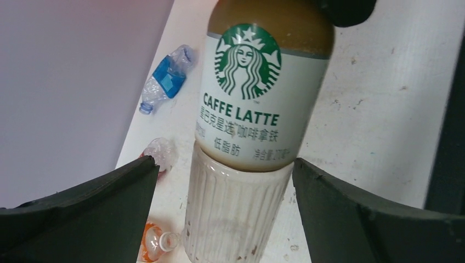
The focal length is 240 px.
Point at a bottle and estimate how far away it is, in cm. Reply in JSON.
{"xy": [270, 36], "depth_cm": 7.5}
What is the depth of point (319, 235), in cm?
10.3
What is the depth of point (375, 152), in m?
0.257
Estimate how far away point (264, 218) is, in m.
0.115
